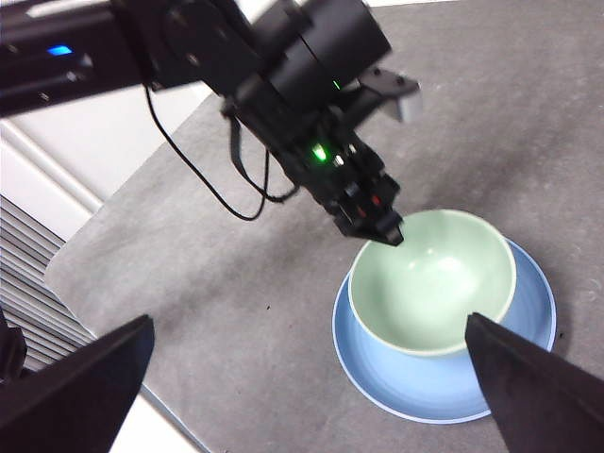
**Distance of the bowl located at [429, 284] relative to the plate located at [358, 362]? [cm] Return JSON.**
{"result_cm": 10.1}

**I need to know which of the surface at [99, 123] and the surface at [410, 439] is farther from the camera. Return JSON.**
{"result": "surface at [99, 123]"}

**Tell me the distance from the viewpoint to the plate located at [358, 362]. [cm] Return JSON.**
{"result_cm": 40.4}

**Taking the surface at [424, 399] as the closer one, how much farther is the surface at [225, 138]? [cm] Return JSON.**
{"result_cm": 40.8}

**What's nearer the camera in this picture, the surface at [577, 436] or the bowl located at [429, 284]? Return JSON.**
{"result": "surface at [577, 436]"}

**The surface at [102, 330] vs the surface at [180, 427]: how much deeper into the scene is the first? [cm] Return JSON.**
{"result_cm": 13.5}

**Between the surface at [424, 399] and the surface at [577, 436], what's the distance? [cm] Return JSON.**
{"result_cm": 31.5}

